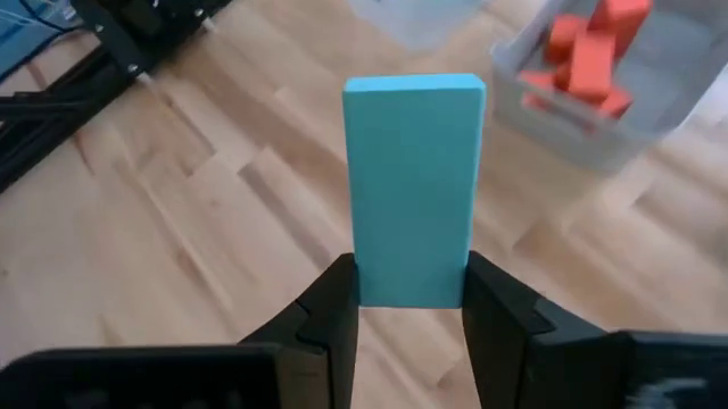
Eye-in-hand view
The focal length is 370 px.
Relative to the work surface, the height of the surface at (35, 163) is 0 inches.
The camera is 13 inches above the work surface.
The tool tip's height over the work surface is 8 inches.
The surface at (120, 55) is 1 inch above the work surface.
